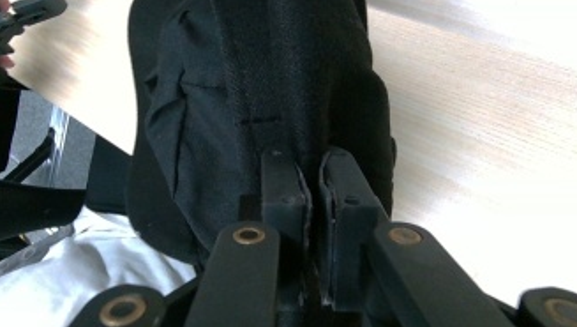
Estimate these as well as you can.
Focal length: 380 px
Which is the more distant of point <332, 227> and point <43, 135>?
point <43, 135>
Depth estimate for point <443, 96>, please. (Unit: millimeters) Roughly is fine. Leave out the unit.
240
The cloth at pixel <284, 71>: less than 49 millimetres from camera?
No
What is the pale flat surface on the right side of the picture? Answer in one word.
Table
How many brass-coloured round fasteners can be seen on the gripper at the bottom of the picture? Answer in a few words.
Four fasteners.
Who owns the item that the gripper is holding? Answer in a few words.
Can't tell from the photo.
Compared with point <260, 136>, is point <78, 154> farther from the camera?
Yes
